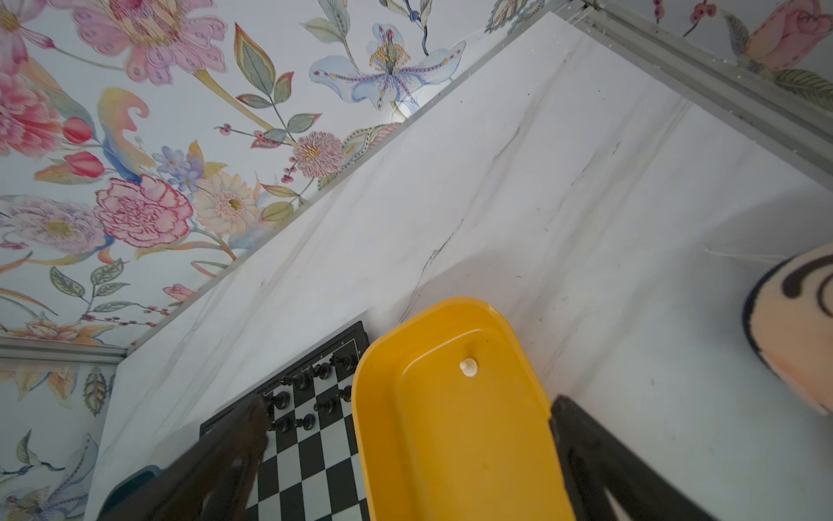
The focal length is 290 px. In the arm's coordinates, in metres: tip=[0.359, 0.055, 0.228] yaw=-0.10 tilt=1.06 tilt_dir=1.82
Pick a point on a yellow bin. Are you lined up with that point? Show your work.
Yellow bin: pixel (374, 429)
Where the gripper would land if lowered straight down: (527, 412)
Gap right in the picture ~ -0.131 m
Gap up in the picture ~ -0.012 m
Picture right, in the arm's axes = (cos(yaw), sin(yaw)) = (cos(-0.10), sin(-0.10)) = (0.995, -0.100)
Picture up, in the arm's axes = (-sin(yaw), cos(yaw)) = (0.100, 0.995)
Move = gap right * picture right + gap up * picture up = -0.131 * (0.995, -0.100) + (-0.012) * (0.100, 0.995) = (-0.132, 0.001) m
Target = tip + move = (0.359, 0.055) + (-0.132, 0.001) = (0.227, 0.056) m
Distance to move = sqrt((-0.132)**2 + 0.001**2) = 0.132 m
Lined up (within 0.02 m)? 0.132 >= 0.02, so no
